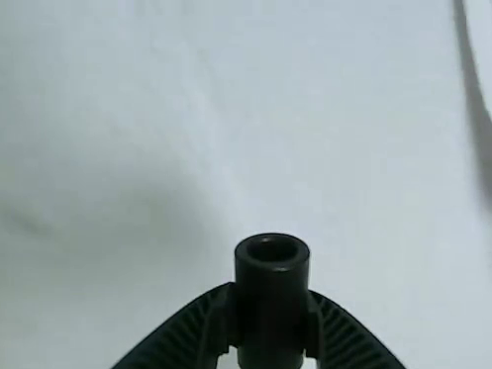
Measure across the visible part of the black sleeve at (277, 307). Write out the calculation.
Real span ≈ 2.1 cm
Edge pixels: (236, 307), (311, 307)
Span in pixels = 311 − 236 = 75 px
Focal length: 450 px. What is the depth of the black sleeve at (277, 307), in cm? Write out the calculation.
Distance from the camera = focal length × real span / span in pixels = 450 × 2.1 / 75 = 12.6 cm
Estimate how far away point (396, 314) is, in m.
0.19
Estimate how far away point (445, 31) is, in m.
0.17
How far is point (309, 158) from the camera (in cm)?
17.6
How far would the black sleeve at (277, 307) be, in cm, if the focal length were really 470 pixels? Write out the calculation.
Distance from the camera = focal length × real span / span in pixels = 470 × 2.1 / 75 = 13.2 cm
